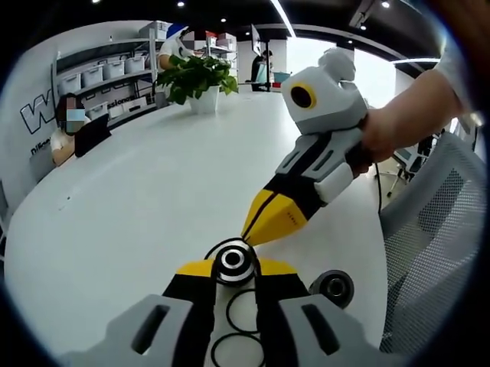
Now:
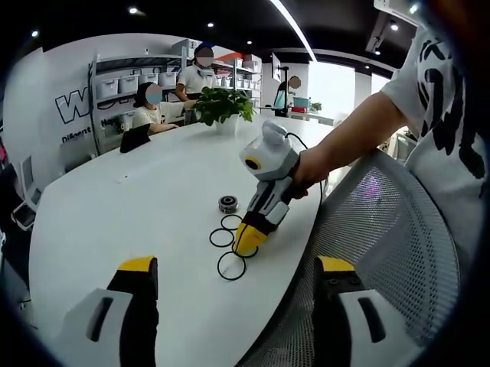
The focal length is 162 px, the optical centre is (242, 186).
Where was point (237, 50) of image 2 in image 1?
[210, 29]
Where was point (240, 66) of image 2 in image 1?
[213, 45]
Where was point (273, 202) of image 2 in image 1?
moved
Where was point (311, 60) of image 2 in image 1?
[289, 35]
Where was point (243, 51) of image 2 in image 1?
[217, 31]
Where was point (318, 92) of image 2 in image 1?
[298, 68]
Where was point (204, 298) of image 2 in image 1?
out of view
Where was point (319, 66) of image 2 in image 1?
[298, 42]
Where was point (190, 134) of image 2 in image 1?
[158, 118]
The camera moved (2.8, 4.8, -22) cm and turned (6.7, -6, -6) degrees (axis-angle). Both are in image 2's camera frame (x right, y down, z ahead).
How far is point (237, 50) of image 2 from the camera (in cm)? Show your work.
Same point in image 1: (210, 29)
Lens distortion: too large to triangulate
Estimated depth ~ 345.7 cm
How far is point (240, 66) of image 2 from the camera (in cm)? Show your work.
Same point in image 1: (213, 45)
Lens distortion: too large to triangulate
Estimated depth ~ 316.4 cm
